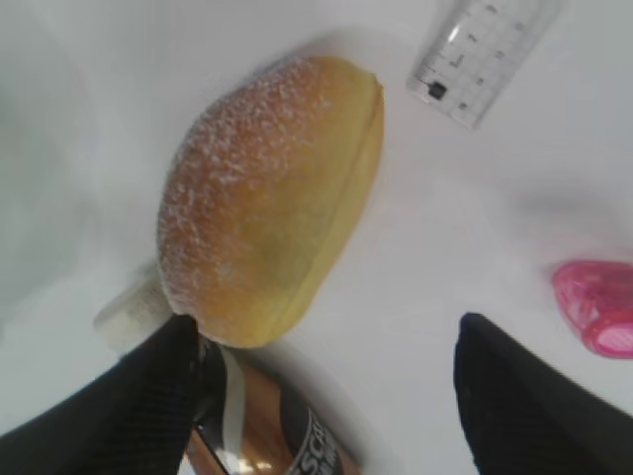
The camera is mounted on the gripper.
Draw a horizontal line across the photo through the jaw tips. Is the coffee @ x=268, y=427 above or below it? Below
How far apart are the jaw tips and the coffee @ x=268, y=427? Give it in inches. 4.3
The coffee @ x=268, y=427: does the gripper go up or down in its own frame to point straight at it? down
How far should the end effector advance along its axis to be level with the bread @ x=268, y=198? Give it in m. 0.030
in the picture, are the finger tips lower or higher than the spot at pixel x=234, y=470 Higher
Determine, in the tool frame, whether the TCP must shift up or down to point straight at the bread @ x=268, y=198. up
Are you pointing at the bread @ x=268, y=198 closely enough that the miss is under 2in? Yes
